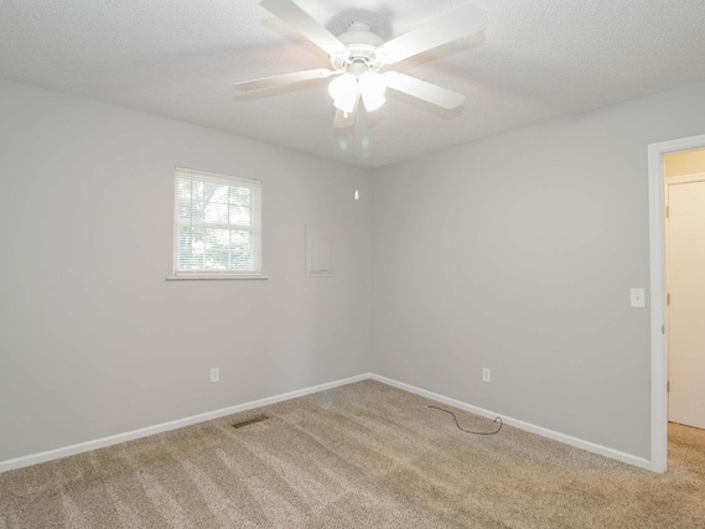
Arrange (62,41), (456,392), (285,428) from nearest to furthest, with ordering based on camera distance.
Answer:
(62,41) → (285,428) → (456,392)

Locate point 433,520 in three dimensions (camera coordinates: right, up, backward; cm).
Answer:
(42, -134, -195)

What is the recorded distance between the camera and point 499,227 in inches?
131

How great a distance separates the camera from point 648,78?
2.33m

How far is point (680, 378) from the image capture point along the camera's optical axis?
127 inches

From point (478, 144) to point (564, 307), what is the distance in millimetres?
1636

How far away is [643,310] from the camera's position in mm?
2544

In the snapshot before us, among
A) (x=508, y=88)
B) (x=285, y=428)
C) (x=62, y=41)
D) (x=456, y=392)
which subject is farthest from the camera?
(x=456, y=392)

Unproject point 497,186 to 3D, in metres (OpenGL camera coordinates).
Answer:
(1.30, 0.70, -3.34)

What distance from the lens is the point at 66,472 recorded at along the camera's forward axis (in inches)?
93.4

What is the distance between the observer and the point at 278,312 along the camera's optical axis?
3.70 meters

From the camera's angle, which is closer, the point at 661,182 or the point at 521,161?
the point at 661,182

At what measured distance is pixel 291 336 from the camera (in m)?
3.81

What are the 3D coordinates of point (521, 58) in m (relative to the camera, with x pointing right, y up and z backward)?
(0.97, 1.18, -2.13)

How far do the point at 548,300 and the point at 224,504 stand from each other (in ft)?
8.85

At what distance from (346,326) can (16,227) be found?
2985 millimetres

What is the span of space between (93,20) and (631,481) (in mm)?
3983

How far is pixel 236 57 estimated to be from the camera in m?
2.12

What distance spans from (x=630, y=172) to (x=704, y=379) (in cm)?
194

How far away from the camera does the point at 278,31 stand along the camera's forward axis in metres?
1.89

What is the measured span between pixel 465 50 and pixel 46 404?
3.47 metres

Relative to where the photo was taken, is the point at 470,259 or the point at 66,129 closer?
the point at 66,129

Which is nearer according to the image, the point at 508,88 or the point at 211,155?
the point at 508,88
